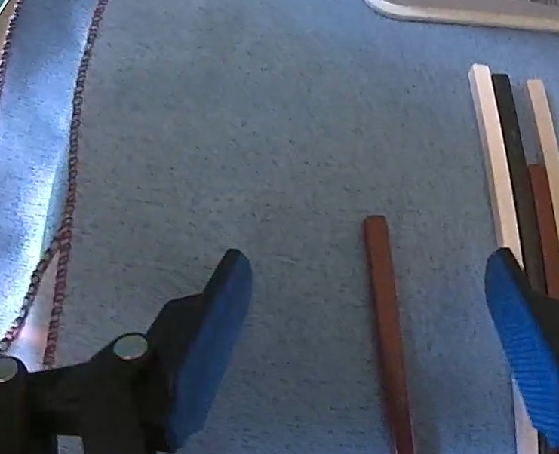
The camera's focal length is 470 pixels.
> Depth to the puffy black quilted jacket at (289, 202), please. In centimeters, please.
No puffy black quilted jacket in view, so I can't say.
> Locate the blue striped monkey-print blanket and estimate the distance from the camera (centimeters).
This image doesn't seem to have a blue striped monkey-print blanket in it.
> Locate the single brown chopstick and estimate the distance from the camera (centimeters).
(394, 372), 12.2cm
